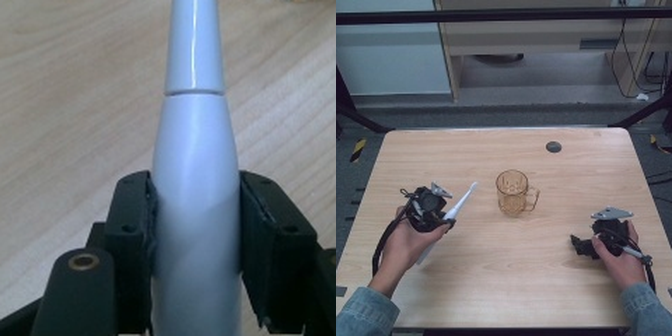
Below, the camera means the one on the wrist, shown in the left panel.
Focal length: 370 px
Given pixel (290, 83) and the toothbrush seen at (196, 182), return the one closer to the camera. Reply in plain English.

In the depth comparison of pixel (290, 83) and the toothbrush seen at (196, 182), the closer one is the toothbrush seen at (196, 182).

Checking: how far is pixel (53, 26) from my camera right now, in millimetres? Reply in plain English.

The depth of pixel (53, 26) is 209mm.

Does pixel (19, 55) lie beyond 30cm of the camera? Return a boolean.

false

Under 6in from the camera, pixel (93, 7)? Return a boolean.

false

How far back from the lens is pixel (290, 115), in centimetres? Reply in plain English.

Pixel (290, 115) appears at a camera distance of 19.1cm.

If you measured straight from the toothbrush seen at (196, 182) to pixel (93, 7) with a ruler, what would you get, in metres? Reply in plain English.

The Euclidean distance from the toothbrush seen at (196, 182) to pixel (93, 7) measures 0.160m.

